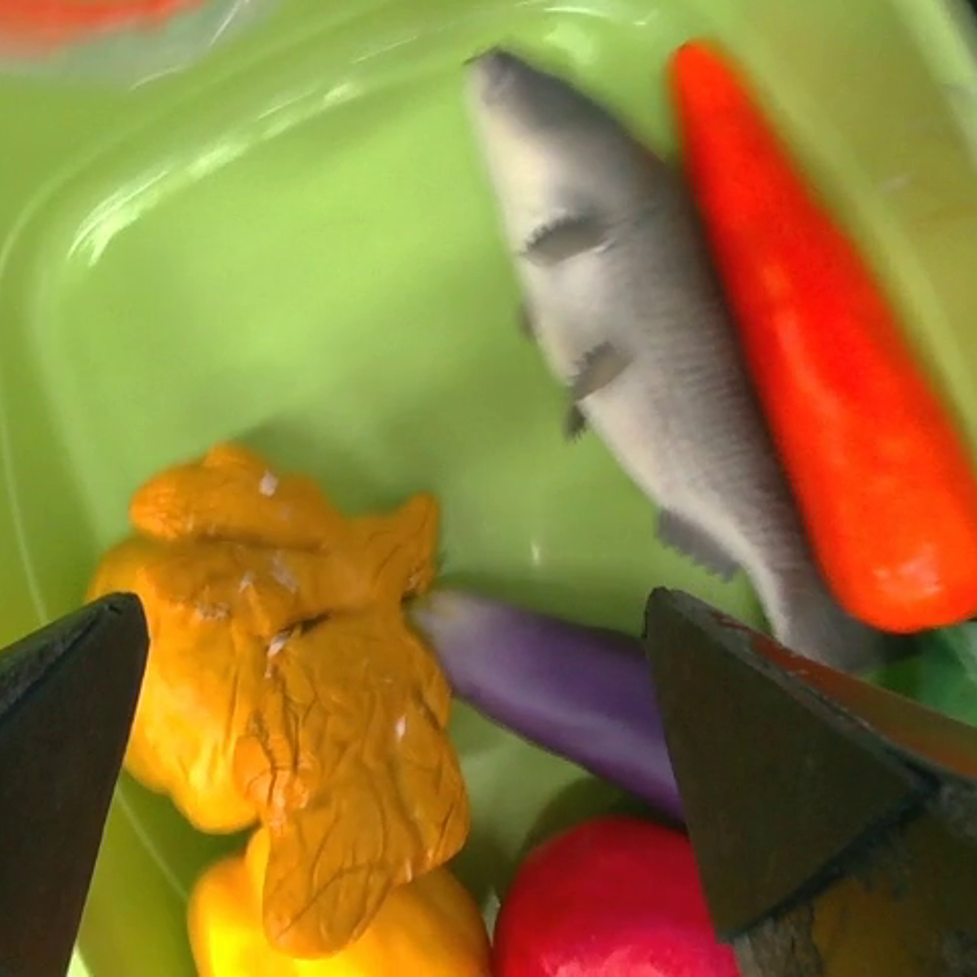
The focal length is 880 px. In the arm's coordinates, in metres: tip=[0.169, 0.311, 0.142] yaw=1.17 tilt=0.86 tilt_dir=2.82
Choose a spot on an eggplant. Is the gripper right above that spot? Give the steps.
Eggplant: at (548, 672)
Where the gripper would land: (432, 552)
Gap right in the image: about 0.034 m
Gap up in the image: about -0.032 m
Image right, in the arm's axes = (cos(yaw), sin(yaw)) = (cos(1.17), sin(1.17)) = (0.390, 0.921)
Image up, in the arm's axes = (-sin(yaw), cos(yaw)) = (-0.921, 0.390)
Move = gap right * image right + gap up * image up = 0.034 * (0.390, 0.921) + (-0.032) * (-0.921, 0.390) = (0.043, 0.019) m
New position = tip + move = (0.169, 0.311) + (0.043, 0.019) = (0.212, 0.330) m
Length of the move = sqrt(0.043^2 + 0.019^2) = 0.047 m
Lined up (within 0.02 m)? 0.047 >= 0.02, so no
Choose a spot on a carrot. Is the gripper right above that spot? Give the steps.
Carrot: at (872, 446)
Where the gripper would land: (432, 552)
Gap right in the image: about 0.115 m
Gap up in the image: about 0.030 m
Image right, in the arm's axes = (cos(yaw), sin(yaw)) = (cos(1.17), sin(1.17)) = (0.390, 0.921)
Image up, in the arm's axes = (-sin(yaw), cos(yaw)) = (-0.921, 0.390)
Move = gap right * image right + gap up * image up = 0.115 * (0.390, 0.921) + 0.030 * (-0.921, 0.390) = (0.017, 0.118) m
New position = tip + move = (0.169, 0.311) + (0.017, 0.118) = (0.186, 0.429) m
Length of the move = sqrt(0.017^2 + 0.118^2) = 0.119 m
Lined up (within 0.02 m)? 0.119 >= 0.02, so no
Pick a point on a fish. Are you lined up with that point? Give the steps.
Fish: at (625, 314)
Where the gripper would land: (432, 552)
Gap right in the image: about 0.054 m
Gap up in the image: about 0.067 m
Image right, in the arm's axes = (cos(yaw), sin(yaw)) = (cos(1.17), sin(1.17)) = (0.390, 0.921)
Image up, in the arm's axes = (-sin(yaw), cos(yaw)) = (-0.921, 0.390)
Move = gap right * image right + gap up * image up = 0.054 * (0.390, 0.921) + 0.067 * (-0.921, 0.390) = (-0.041, 0.076) m
New position = tip + move = (0.169, 0.311) + (-0.041, 0.076) = (0.128, 0.387) m
Length of the move = sqrt((-0.041)^2 + 0.076^2) = 0.086 m
Lined up (within 0.02 m)? 0.086 >= 0.02, so no
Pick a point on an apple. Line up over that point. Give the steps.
Apple: at (601, 914)
Where the gripper would land: (432, 552)
Gap right in the image: about 0.045 m
Gap up in the image: about -0.088 m
Image right, in the arm's axes = (cos(yaw), sin(yaw)) = (cos(1.17), sin(1.17)) = (0.390, 0.921)
Image up, in the arm's axes = (-sin(yaw), cos(yaw)) = (-0.921, 0.390)
Move = gap right * image right + gap up * image up = 0.045 * (0.390, 0.921) + (-0.088) * (-0.921, 0.390) = (0.099, 0.007) m
New position = tip + move = (0.169, 0.311) + (0.099, 0.007) = (0.268, 0.318) m
Length of the move = sqrt(0.099^2 + 0.007^2) = 0.099 m
Lined up already (within 0.02 m)? 0.099 >= 0.02, so no
